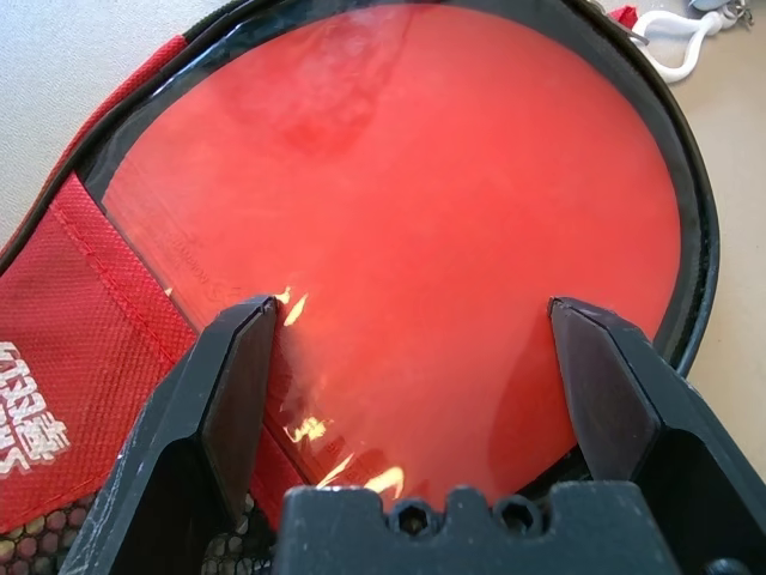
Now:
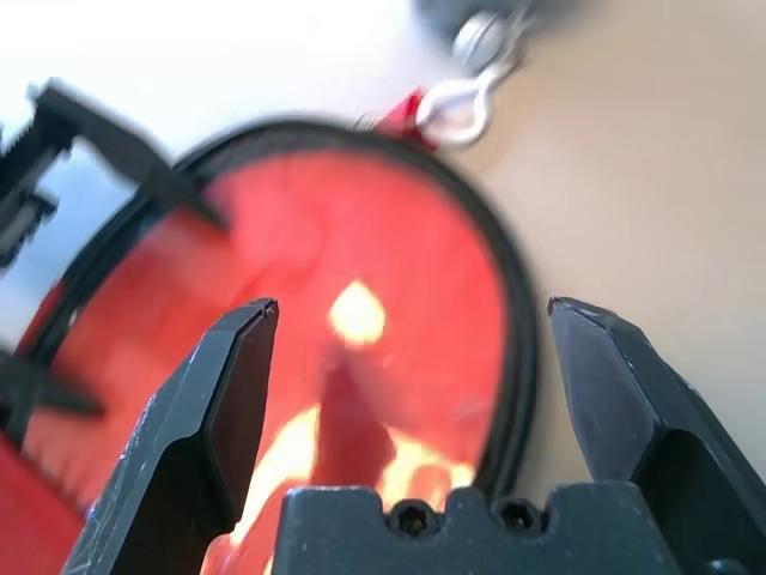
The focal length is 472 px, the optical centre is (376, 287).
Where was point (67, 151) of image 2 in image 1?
out of view
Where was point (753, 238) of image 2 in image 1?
out of view
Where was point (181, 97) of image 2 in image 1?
out of view
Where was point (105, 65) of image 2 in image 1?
out of view
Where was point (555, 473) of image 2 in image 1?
hidden
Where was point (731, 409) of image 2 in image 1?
out of view
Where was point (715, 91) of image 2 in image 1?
out of view
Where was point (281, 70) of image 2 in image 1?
out of view
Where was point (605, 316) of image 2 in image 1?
on the gripper
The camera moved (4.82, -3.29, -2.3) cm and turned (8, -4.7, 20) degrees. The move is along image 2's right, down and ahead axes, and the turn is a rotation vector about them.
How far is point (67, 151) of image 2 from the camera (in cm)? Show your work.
Match in image 1: out of view, so can't triangulate
Depth by eye ≈ 18.7 cm
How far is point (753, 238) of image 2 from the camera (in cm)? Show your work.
Match in image 1: out of view, so can't triangulate
Depth by eye ≈ 14.4 cm
